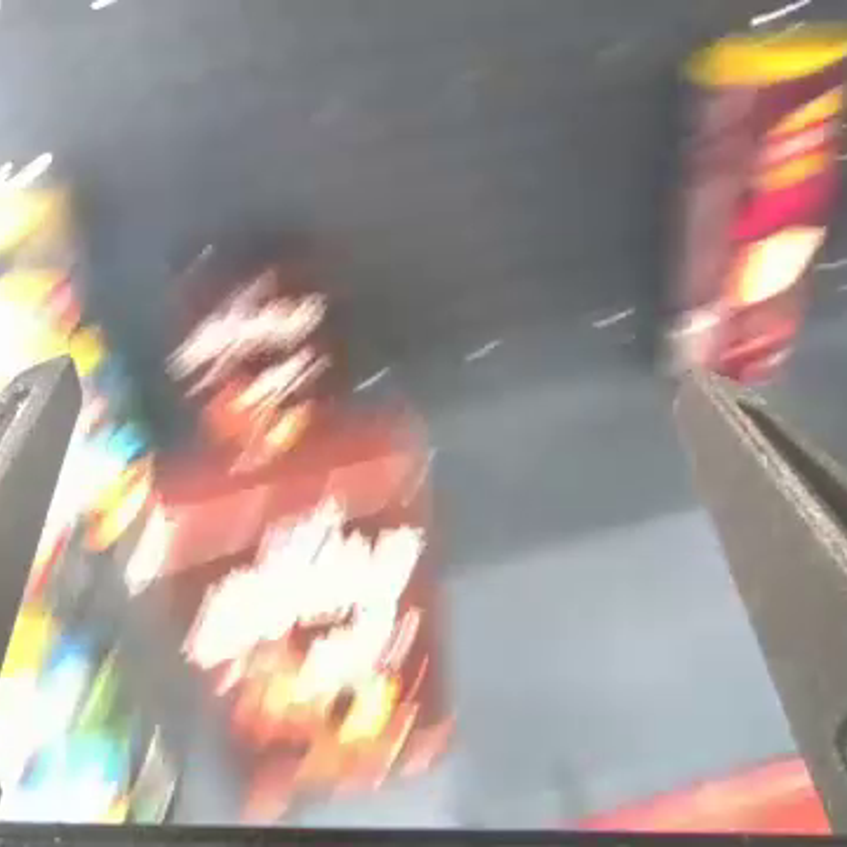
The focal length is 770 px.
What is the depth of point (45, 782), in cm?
27.4
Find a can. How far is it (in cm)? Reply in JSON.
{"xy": [772, 81], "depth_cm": 39.2}
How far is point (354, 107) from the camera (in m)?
0.429
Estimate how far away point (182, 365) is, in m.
0.452
